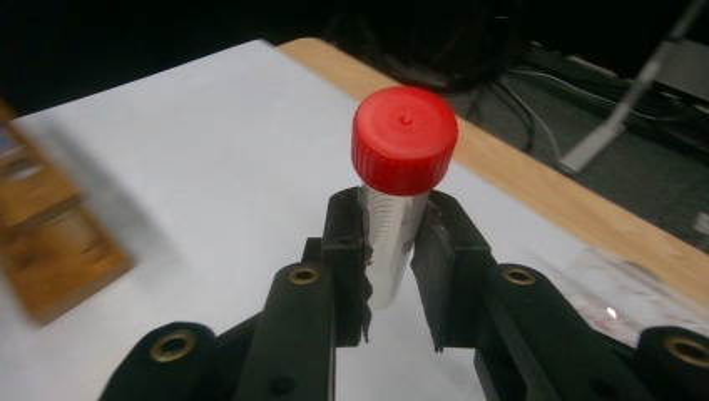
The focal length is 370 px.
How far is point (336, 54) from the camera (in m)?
0.57
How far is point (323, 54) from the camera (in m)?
0.56
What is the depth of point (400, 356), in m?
0.25
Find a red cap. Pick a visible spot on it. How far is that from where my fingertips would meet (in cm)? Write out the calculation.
Where the fingertips would meet: pixel (382, 221), depth ≈ 11.2 cm
Red cap: pixel (405, 127), depth ≈ 6.0 cm
Ahead = object depth - fingertip depth = 6.0 - 11.2 = -5.2 cm
Right of the fingertips ≈ 0.0 cm
Down from the fingertips ≈ -1.8 cm
Total distance = sqrt(ahead^2 + right^2 + down^2) = sqrt((-5.2)^2 + 0.0^2 + (-1.8)^2) = 5.5 cm
